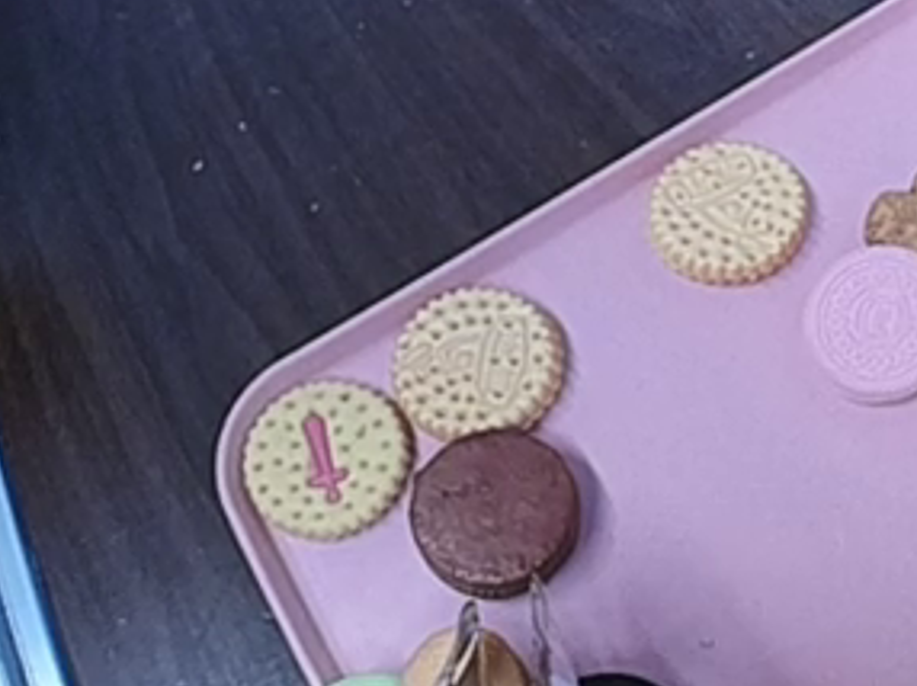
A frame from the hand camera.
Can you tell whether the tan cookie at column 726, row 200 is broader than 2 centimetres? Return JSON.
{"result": true}

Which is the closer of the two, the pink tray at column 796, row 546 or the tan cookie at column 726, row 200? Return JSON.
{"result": "pink tray"}

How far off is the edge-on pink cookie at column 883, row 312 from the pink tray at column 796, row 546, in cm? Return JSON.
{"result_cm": 6.9}

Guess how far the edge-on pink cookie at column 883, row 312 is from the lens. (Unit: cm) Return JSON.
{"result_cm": 28.5}

